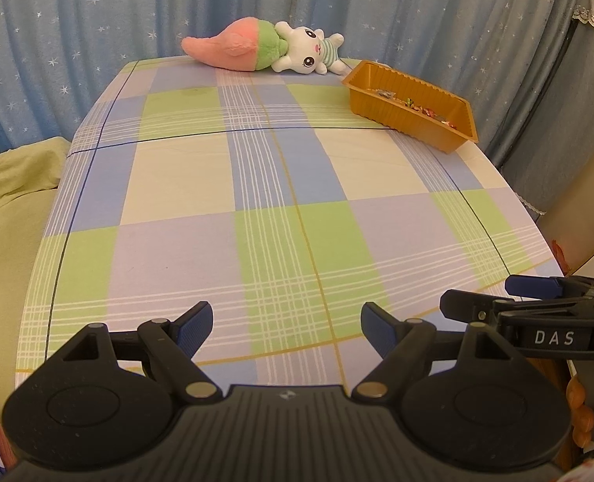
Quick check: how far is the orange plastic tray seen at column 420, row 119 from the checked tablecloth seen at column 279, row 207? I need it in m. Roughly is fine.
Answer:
It comes to 0.32 meters.
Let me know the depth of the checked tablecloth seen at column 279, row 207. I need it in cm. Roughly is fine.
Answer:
About 36 centimeters from the camera.
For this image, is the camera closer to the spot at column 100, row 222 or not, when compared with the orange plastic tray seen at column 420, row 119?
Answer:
Yes.
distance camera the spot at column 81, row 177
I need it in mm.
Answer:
Its depth is about 346 millimeters.
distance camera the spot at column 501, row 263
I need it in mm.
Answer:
It's about 359 millimeters away.
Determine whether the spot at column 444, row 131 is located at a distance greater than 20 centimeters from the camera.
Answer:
Yes.
